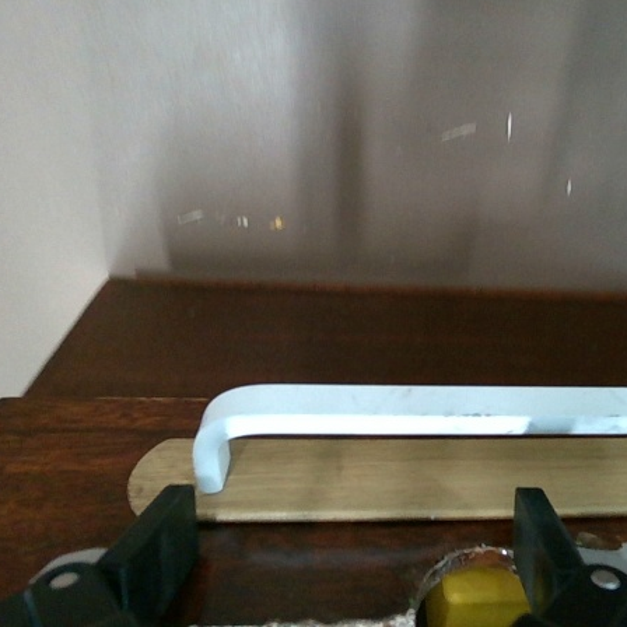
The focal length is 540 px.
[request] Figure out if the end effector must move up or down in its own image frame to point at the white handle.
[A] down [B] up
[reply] [B] up
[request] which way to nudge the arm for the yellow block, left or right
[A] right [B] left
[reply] [A] right
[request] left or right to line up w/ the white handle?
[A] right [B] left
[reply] [B] left
